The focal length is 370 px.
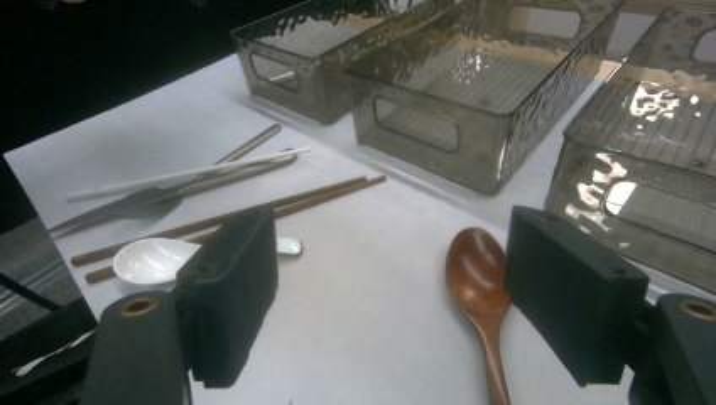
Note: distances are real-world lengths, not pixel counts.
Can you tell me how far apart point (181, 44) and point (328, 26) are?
675 millimetres

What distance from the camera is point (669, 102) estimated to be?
0.362m

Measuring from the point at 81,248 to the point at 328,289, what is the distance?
22.3 centimetres

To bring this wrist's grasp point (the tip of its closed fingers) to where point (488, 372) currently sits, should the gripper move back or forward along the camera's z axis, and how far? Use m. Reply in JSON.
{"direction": "forward", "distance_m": 0.081}

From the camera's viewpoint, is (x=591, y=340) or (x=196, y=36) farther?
(x=196, y=36)

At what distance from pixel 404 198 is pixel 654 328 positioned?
24.8 cm

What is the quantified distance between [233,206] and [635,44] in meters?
0.363

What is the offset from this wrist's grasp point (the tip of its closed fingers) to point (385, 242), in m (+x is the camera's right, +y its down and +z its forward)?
(0.012, 0.023, 0.166)

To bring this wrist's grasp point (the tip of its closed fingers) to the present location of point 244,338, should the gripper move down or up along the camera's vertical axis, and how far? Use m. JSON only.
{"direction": "down", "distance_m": 0.021}

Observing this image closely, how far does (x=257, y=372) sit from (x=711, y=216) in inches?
10.64

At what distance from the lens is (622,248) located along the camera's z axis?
0.782 ft

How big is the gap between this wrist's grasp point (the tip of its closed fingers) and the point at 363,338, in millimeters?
138

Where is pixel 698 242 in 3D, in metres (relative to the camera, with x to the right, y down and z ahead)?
(0.194, 0.022, 0.208)

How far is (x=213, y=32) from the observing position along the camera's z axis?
3.391 feet

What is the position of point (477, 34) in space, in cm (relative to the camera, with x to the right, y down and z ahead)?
(15.3, -21.5, 46.7)

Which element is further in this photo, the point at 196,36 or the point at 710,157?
the point at 196,36

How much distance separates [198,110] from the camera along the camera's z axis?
46.2cm

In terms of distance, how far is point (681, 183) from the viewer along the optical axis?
193mm

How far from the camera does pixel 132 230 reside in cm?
32.0

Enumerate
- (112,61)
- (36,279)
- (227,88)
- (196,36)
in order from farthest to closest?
(36,279) > (196,36) > (112,61) > (227,88)

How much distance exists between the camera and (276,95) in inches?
17.02

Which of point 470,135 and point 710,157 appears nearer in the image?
point 470,135

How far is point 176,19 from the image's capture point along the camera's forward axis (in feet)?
3.161

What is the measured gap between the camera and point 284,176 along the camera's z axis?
0.348m

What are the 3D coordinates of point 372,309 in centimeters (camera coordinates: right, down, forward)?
(1.0, 7.0, 23.9)

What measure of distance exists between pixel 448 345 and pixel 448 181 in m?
0.144

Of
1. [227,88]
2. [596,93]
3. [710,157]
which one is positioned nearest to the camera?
[596,93]
